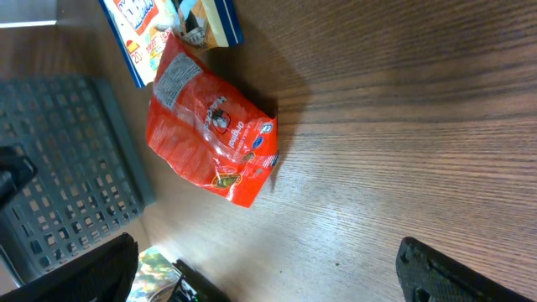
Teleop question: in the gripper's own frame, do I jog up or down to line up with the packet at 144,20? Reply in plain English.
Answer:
In gripper coordinates, the vertical direction toward the packet at 144,20 is up.
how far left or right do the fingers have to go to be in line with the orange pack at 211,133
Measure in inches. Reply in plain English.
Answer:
Measured left/right from the fingertips, the orange pack at 211,133 sits 1.7 inches left.
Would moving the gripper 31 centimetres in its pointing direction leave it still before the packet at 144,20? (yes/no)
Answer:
No.
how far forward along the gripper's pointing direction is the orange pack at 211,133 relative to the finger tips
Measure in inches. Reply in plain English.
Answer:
Along where the gripper points, the separation between its tips and the orange pack at 211,133 is 5.2 inches.
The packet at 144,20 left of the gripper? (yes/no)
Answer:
Yes.
